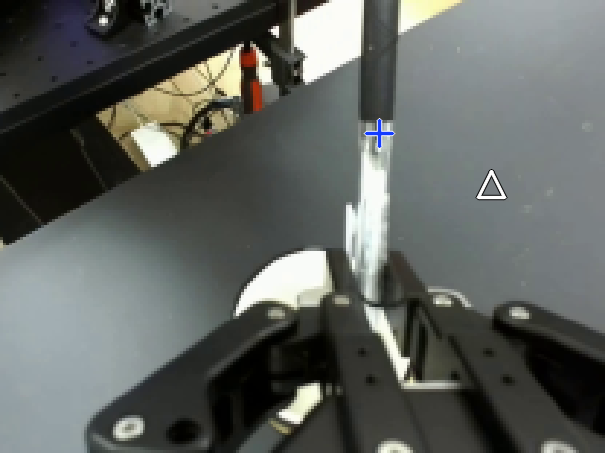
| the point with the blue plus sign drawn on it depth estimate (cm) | 14.4 |
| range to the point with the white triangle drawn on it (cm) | 39.2 |
